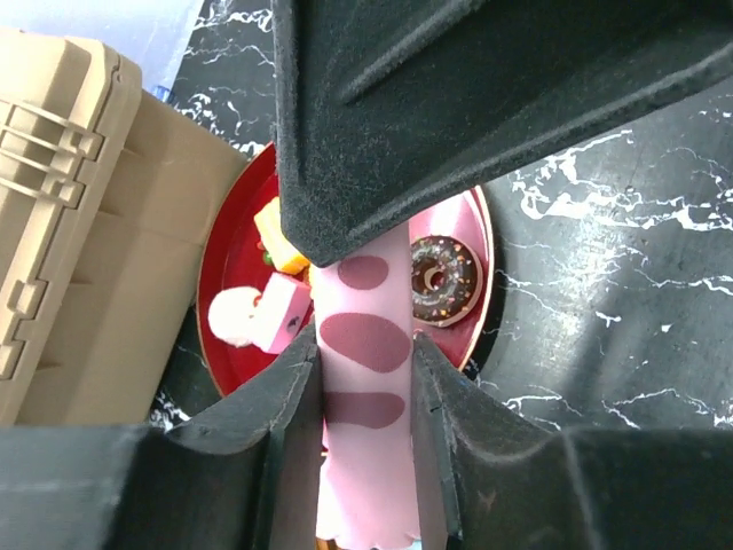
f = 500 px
Which is further off, the spot at pixel column 144, row 416 or the spot at pixel column 7, row 383?
the spot at pixel column 144, row 416
Give the range difference of the spot at pixel column 171, row 122 relative to the spot at pixel column 725, row 320.
137 millimeters
distance camera the spot at pixel column 223, row 238
516 millimeters
Is it the case that the spot at pixel column 548, row 355 is closer to the camera than the spot at pixel column 257, row 337? Yes or no?
yes
